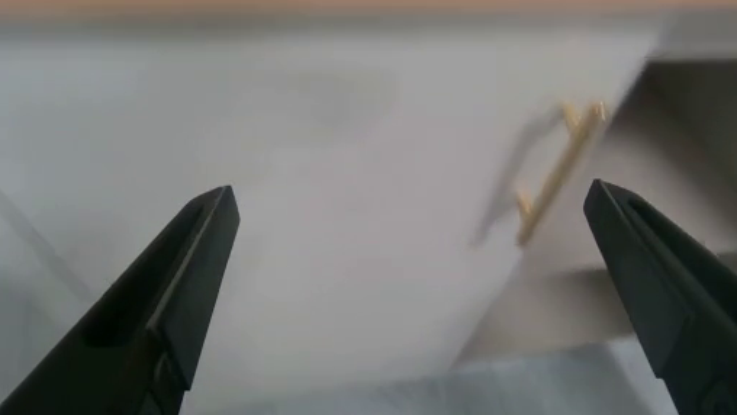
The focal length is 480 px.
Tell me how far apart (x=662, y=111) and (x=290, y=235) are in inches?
25.46

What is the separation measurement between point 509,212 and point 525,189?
1.21 inches

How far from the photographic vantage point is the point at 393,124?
286 mm

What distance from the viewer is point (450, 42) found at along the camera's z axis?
0.796ft

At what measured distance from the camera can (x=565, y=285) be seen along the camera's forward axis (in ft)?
2.677

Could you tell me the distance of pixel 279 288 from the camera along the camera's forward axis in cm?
42.0

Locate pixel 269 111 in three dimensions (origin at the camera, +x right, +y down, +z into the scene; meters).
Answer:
(-0.053, -0.052, 0.257)

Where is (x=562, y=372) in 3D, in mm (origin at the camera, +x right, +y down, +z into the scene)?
(367, 312, 875)

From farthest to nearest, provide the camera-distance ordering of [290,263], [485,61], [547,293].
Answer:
[547,293], [290,263], [485,61]

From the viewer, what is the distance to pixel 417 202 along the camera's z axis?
1.181ft

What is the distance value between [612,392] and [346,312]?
659 mm

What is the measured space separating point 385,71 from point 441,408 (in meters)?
0.723

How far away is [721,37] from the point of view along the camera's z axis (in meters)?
0.266

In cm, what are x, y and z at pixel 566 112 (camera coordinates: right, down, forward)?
(12.9, -6.2, 30.7)

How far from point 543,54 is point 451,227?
17.2cm

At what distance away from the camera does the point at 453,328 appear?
1.905 ft

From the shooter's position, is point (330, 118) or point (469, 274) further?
point (469, 274)

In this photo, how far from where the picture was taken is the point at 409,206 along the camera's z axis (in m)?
0.363

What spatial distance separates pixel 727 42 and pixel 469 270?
276mm

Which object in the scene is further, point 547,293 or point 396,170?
point 547,293

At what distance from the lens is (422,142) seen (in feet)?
1.005

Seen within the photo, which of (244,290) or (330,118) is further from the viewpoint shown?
(244,290)

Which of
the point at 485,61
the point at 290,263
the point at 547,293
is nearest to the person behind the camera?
the point at 485,61
